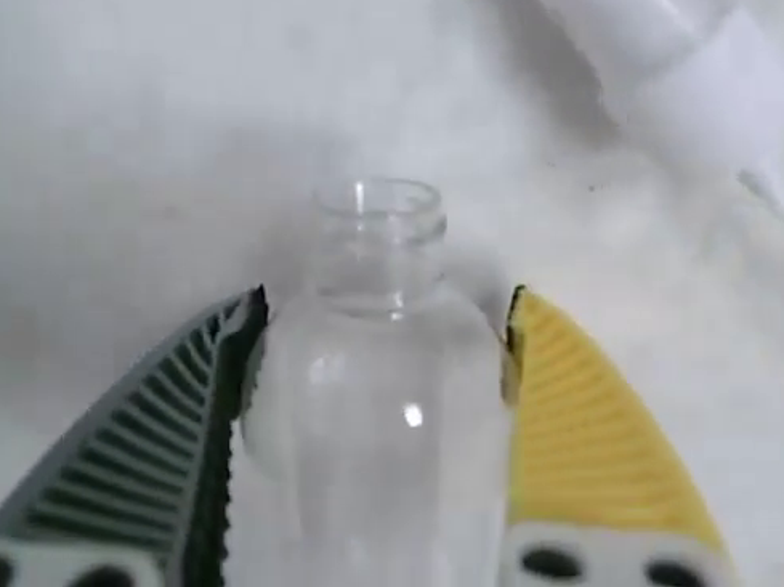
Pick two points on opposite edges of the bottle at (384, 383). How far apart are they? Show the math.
True size ≈ 3.6 cm
Endpoints: (255, 383), (497, 383)
Size in pixels = 497 − 255 = 242 px
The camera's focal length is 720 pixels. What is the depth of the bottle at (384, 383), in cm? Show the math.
Depth = focal length × true size ÷ size in pixels = 720 × 3.6 ÷ 242 = 10.7 cm
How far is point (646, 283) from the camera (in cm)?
12.6
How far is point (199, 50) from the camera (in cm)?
11.8
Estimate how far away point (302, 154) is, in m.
0.12
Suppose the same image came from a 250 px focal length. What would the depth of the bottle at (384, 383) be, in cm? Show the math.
Depth = focal length × true size ÷ size in pixels = 250 × 3.6 ÷ 242 = 3.7 cm
